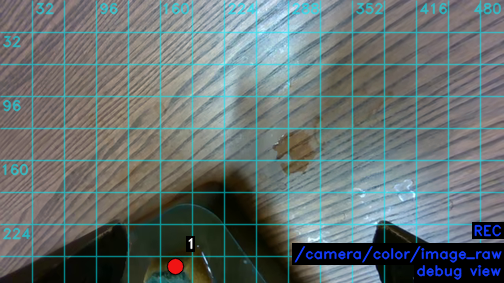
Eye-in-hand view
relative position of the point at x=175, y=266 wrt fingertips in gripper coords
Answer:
left by 0.063 m; down by 0.115 m; forward by 0.079 m
